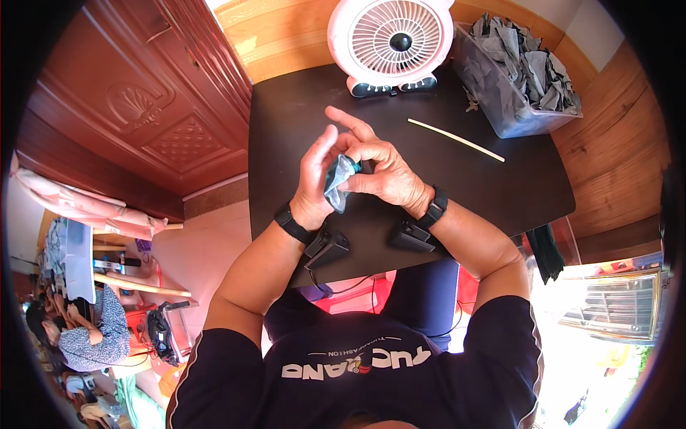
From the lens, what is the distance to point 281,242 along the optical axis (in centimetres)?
28.9

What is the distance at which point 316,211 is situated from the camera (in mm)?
292

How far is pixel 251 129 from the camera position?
41.8cm

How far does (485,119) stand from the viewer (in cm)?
39.0

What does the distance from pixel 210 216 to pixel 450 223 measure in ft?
4.395

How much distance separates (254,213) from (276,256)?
0.135 metres

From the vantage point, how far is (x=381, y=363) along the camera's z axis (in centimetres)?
21.0

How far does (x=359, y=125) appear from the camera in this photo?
26.8 cm

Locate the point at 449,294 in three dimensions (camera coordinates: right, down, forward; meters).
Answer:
(0.218, 0.149, 0.379)

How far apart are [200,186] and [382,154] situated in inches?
52.84

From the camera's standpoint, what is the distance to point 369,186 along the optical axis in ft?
0.846

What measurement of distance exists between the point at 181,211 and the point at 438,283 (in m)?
1.547

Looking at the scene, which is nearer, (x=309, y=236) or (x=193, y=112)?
(x=309, y=236)

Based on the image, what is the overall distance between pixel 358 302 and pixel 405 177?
2.336ft

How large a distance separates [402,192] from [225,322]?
28.8 centimetres

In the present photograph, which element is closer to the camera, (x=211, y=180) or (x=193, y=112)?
(x=193, y=112)

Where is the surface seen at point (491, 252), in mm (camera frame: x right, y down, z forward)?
(223, 48, 264)

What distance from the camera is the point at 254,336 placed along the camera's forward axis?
256 mm

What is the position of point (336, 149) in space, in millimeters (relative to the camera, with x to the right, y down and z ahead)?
(-5, -93, 280)

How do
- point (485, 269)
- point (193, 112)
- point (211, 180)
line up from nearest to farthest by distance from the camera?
point (485, 269)
point (193, 112)
point (211, 180)

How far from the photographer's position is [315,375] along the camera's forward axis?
0.198 metres

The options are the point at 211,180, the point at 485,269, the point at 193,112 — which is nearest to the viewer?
the point at 485,269
